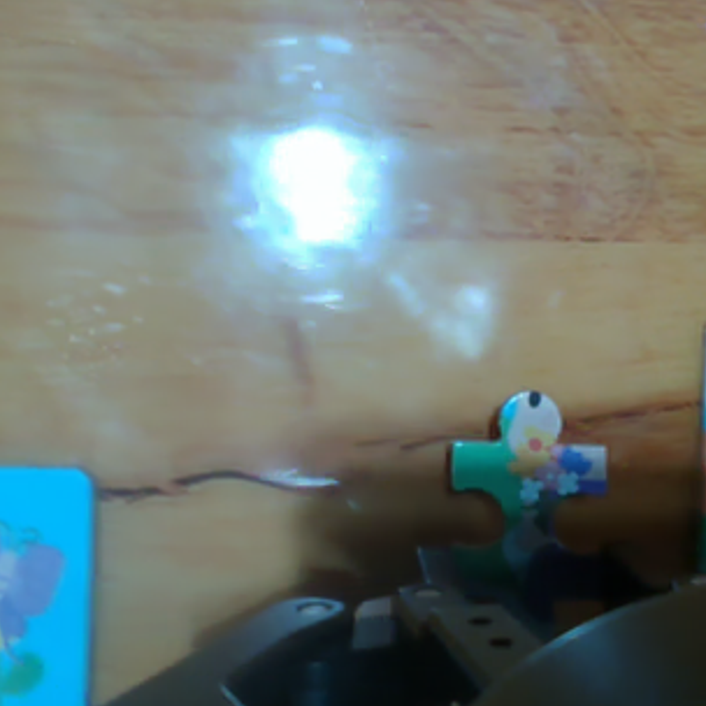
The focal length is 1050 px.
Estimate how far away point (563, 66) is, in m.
0.230
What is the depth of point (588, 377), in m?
0.230
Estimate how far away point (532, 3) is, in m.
0.230
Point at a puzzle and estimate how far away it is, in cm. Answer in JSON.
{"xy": [528, 470], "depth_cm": 22.9}
